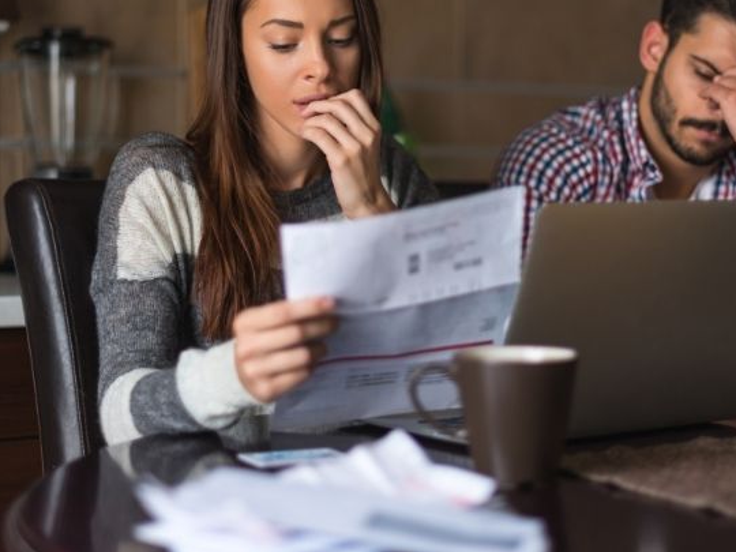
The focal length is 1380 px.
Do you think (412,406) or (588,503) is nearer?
(588,503)

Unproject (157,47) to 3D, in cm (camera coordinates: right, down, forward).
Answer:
(-44, -48, 289)

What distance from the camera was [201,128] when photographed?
5.37ft

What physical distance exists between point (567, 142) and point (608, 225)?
1.11 meters

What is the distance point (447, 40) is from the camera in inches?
127

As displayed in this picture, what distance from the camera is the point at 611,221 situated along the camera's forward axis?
3.56 feet

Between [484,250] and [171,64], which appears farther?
[171,64]

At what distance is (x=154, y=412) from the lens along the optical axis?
1.21 meters

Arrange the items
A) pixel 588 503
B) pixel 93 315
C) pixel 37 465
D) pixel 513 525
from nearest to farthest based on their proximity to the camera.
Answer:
1. pixel 513 525
2. pixel 588 503
3. pixel 93 315
4. pixel 37 465

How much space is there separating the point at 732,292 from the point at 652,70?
1123 millimetres

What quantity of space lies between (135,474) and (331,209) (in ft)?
2.40

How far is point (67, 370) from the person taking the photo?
4.93 ft

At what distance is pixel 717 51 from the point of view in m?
2.18

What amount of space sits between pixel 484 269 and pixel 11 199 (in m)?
0.73

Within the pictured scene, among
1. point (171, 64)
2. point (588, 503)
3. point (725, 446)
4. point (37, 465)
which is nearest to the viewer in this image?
point (588, 503)

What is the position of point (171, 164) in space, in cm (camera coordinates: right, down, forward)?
(-22, -13, 156)

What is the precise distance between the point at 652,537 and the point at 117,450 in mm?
467

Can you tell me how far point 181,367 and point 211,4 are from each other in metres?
0.61

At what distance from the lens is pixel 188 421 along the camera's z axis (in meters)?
1.18

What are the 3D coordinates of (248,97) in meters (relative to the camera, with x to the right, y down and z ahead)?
(-0.14, -0.21, 1.65)

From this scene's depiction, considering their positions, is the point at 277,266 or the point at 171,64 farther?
the point at 171,64

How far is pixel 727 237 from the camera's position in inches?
46.4

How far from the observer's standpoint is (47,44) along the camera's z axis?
2627 mm
